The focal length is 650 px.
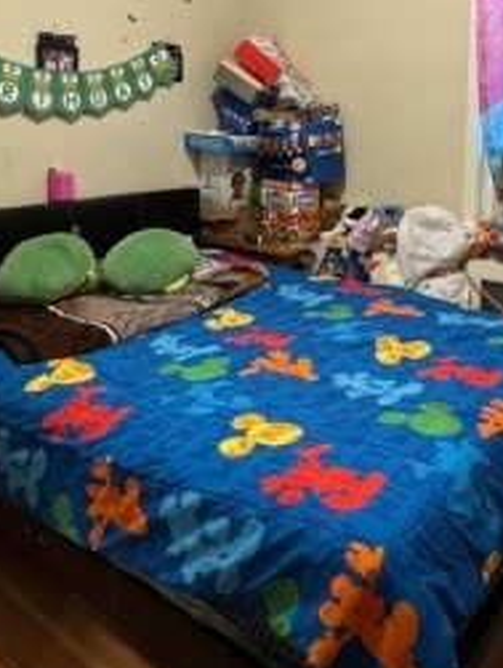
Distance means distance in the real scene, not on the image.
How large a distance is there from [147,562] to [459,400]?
763 millimetres

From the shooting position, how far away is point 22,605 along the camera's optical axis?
199 centimetres

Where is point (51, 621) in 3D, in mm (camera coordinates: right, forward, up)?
(-486, 1938, -680)

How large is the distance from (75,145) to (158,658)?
198cm

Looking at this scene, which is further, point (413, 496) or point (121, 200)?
point (121, 200)

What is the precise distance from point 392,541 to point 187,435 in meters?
0.53

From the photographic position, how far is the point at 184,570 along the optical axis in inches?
53.1

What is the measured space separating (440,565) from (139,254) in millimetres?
1623

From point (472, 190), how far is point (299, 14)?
130 cm

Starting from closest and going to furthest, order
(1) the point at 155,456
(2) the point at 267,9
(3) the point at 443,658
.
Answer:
(3) the point at 443,658 → (1) the point at 155,456 → (2) the point at 267,9

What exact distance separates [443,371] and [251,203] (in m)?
1.77

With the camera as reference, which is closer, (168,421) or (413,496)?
(413,496)

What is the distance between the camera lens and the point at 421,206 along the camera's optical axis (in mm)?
2870

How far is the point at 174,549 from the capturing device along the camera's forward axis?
4.51ft

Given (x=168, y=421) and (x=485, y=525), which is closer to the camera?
(x=485, y=525)

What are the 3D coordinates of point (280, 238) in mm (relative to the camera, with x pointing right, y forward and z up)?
(147, 3084, 481)

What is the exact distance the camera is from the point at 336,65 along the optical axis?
3003mm

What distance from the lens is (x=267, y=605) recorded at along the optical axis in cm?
123

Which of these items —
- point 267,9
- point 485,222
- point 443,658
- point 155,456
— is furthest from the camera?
point 267,9

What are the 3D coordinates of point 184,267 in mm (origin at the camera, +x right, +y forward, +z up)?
(-243, 2515, 279)

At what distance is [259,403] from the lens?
1.65 m

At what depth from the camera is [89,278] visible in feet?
8.09

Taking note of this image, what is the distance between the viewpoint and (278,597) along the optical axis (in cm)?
122
